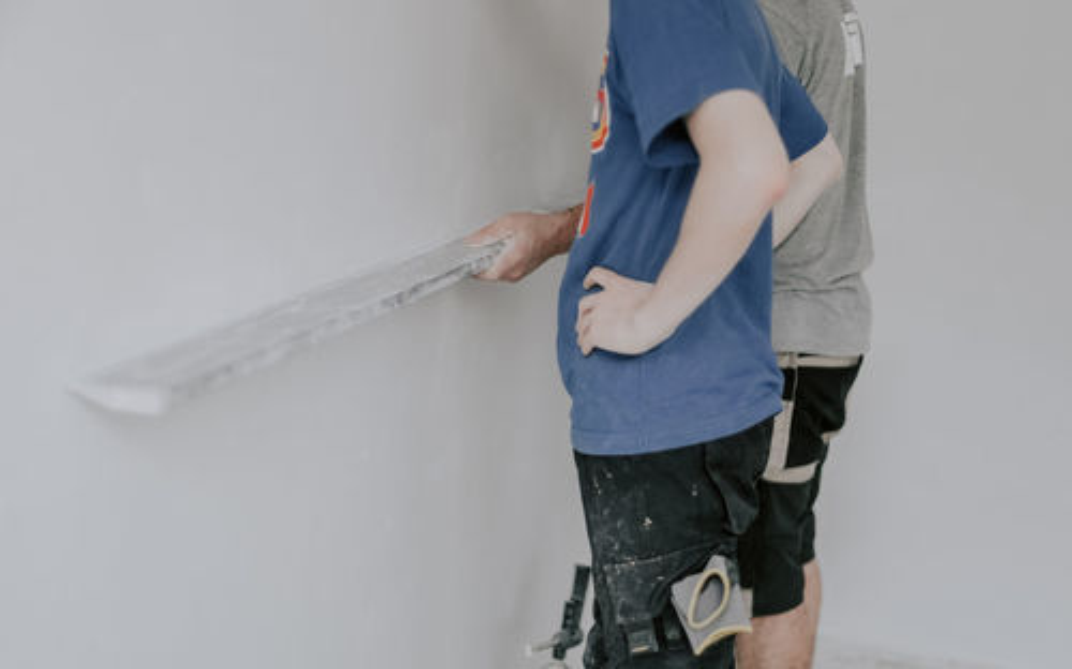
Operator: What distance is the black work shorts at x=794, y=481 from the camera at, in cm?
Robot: 280
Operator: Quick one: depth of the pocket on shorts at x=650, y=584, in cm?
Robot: 219
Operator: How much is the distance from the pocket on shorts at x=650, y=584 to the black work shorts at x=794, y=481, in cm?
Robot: 68
